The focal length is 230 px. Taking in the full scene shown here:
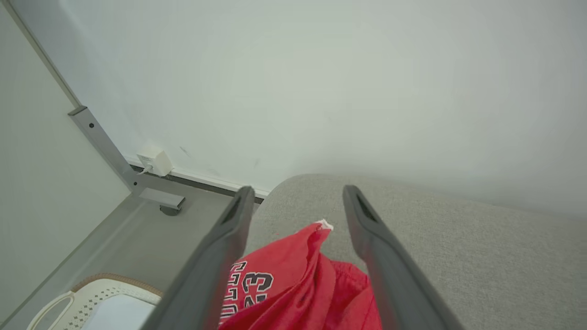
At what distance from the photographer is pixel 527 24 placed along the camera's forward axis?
25.2cm

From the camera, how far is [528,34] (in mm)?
257

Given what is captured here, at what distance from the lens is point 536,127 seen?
0.315 m

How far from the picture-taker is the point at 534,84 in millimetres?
285

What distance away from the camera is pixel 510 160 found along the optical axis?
0.359 meters

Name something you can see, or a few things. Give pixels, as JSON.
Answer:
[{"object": "floor", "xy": [137, 229]}, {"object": "white basket", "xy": [82, 307]}]

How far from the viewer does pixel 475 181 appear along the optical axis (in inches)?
16.08

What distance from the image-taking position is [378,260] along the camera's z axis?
0.227ft

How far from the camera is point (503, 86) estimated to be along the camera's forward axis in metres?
0.302

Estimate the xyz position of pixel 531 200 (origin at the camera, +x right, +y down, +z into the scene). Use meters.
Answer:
(0.434, 0.077, 0.386)
